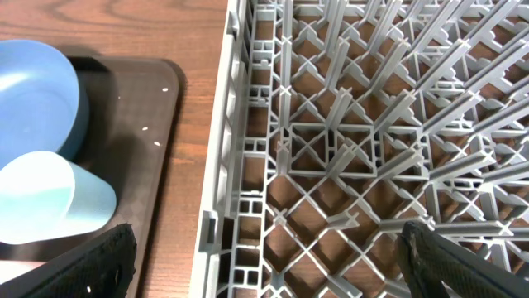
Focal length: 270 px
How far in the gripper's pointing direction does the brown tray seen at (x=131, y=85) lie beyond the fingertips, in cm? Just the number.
27.7

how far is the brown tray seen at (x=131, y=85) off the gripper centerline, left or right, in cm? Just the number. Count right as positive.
-17.3

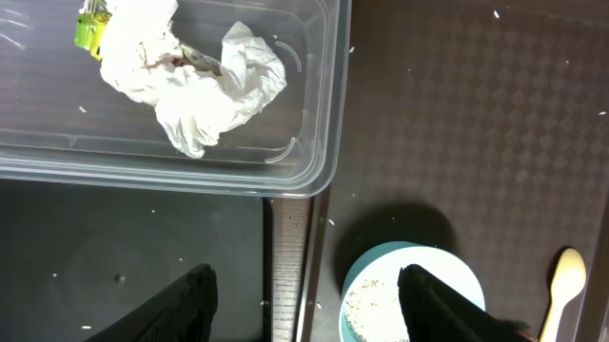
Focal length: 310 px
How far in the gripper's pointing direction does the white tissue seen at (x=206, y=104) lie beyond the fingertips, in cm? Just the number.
12.4

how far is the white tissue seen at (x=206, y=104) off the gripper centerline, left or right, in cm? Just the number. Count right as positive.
-6.4

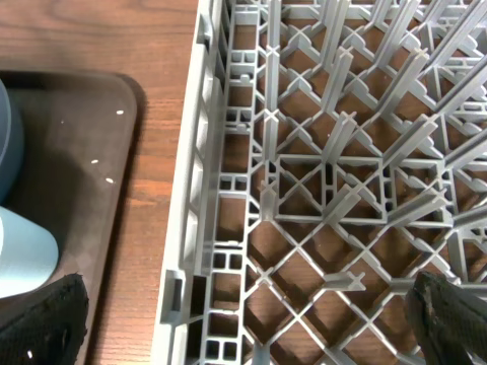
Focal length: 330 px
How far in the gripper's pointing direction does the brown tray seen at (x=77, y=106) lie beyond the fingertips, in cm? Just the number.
26.8

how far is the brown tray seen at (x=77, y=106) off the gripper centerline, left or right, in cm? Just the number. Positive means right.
-17.3

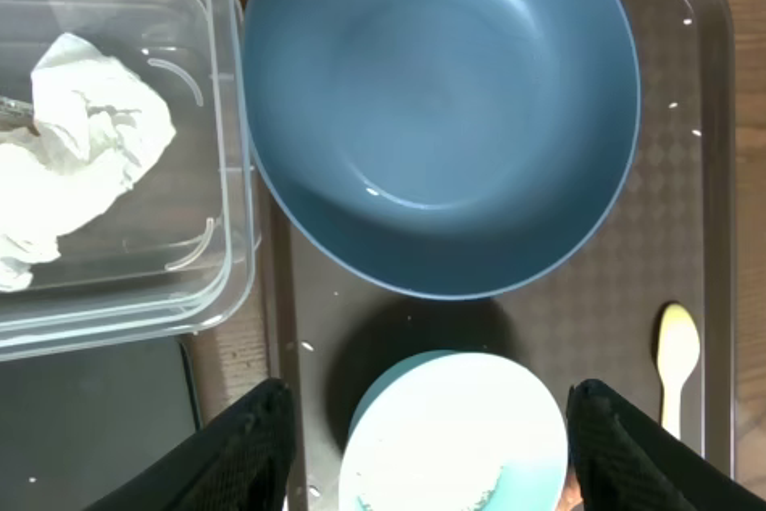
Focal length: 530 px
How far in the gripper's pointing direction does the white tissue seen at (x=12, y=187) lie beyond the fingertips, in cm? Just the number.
10.0

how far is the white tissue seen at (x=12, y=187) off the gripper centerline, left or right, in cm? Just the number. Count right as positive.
-14.8

